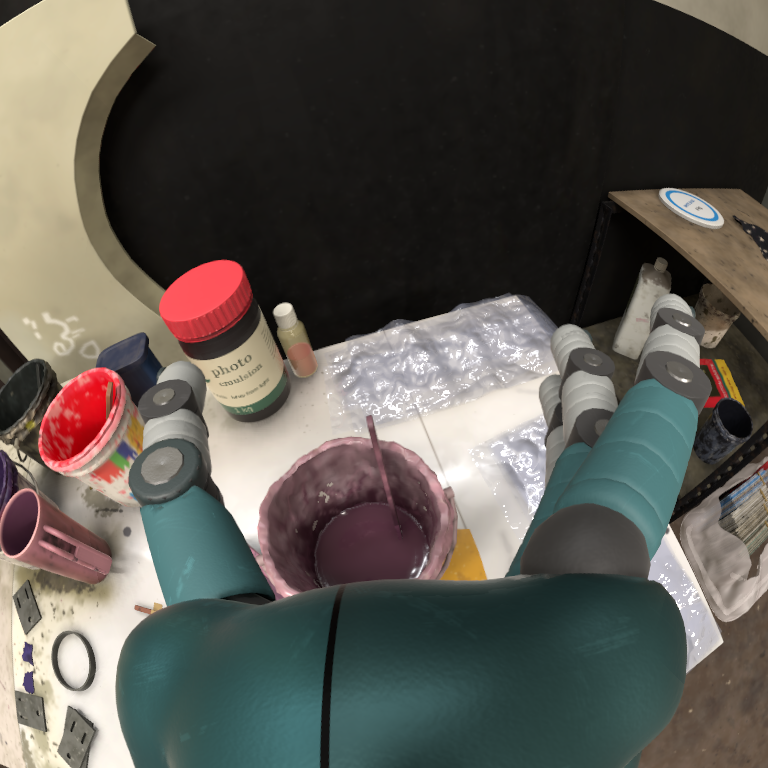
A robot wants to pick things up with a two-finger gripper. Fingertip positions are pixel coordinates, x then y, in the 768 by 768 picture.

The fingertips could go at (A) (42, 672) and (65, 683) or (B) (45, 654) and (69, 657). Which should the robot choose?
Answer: B

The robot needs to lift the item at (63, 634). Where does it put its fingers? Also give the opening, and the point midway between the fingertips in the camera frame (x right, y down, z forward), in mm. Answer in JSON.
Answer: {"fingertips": [[65, 692], [67, 625]], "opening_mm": 87, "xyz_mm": [-378, 327, 273]}

